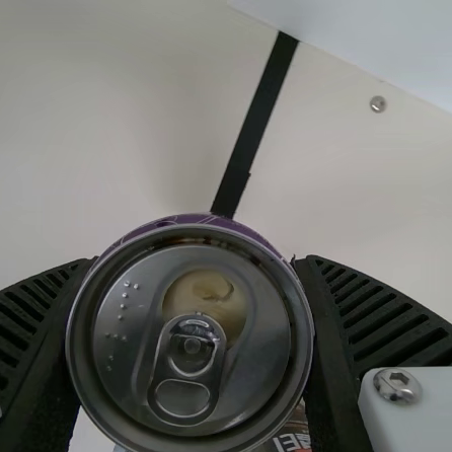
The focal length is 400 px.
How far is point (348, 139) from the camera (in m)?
0.322
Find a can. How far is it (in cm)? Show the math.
Pixel: (190, 344)
Edges: (72, 379), (306, 301)
Size in the image = sqrt((306 - 72)**2 + (379 - 301)**2) = 247 px
Actual size ~ 5.4 cm
Depth = focal length * actual size / size in the image = 400 * 5.4 / 247 = 8.7 cm
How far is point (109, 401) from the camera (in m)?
0.089
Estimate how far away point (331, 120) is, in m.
0.320
